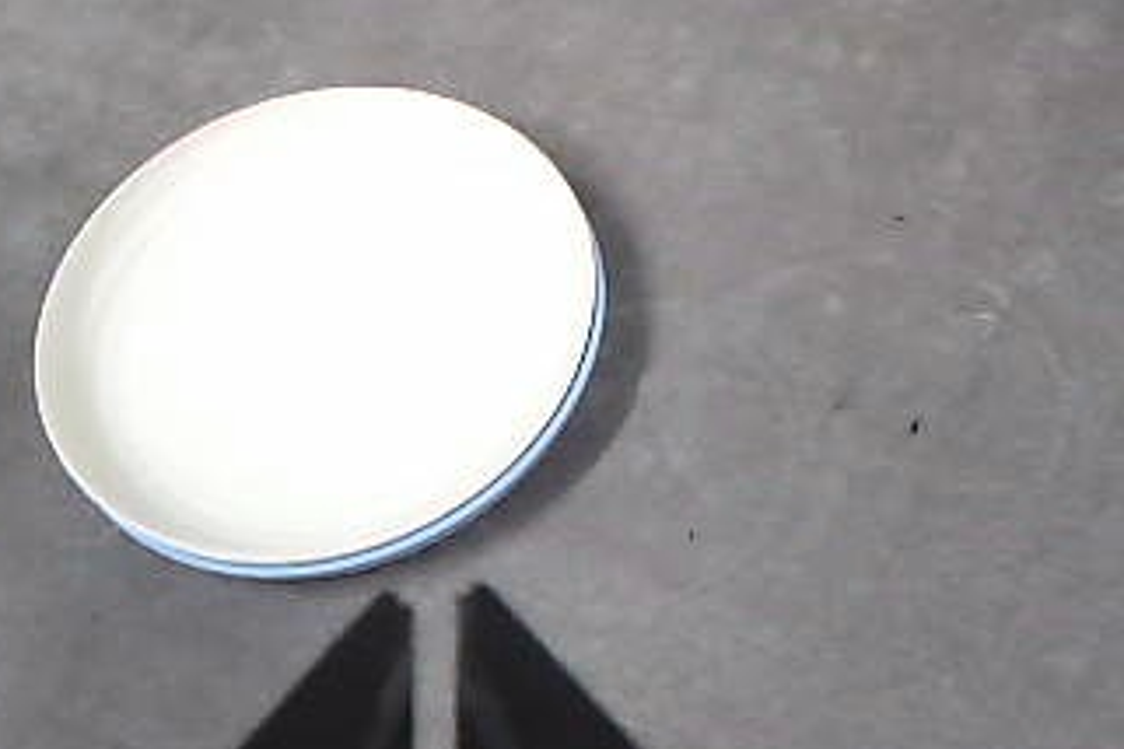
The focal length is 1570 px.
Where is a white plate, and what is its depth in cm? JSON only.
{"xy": [313, 323], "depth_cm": 57.7}
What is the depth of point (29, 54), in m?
0.739
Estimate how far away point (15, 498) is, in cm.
57.6
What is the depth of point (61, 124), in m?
0.702
